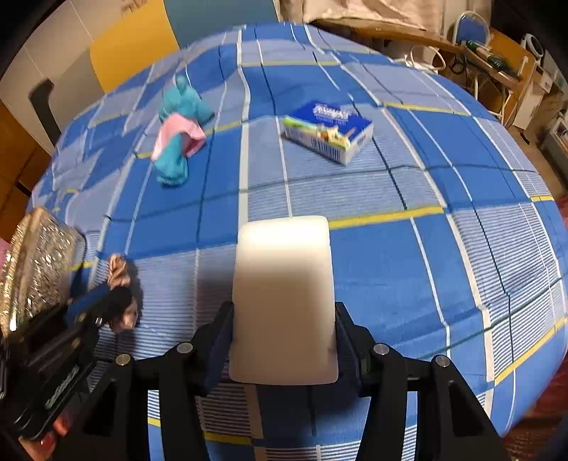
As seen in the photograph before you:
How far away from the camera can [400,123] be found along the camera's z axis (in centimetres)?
19.6

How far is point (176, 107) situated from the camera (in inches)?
7.83

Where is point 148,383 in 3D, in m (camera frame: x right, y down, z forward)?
(-0.052, 0.052, 0.060)

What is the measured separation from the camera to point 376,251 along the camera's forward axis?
5.79 inches

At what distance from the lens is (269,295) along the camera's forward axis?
115mm

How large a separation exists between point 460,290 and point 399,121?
0.20 meters

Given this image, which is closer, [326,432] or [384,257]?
[326,432]

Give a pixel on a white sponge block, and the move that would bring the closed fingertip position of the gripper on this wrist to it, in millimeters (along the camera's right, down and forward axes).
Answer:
(284, 298), offset (0, -10, -16)

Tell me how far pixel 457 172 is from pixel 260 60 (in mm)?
342

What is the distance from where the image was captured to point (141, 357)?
0.14 m

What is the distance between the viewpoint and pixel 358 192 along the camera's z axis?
6.66 inches

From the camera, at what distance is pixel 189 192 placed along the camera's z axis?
20.4 centimetres

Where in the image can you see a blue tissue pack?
(328, 131)

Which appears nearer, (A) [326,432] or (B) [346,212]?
(A) [326,432]

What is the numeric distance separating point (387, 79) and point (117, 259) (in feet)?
1.40

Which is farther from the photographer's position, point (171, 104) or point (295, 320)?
point (171, 104)

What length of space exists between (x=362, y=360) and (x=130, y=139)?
1.473ft

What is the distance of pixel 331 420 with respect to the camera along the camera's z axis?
0.343 ft

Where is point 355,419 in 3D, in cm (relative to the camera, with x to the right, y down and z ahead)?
(4.7, 11.0, 10.2)
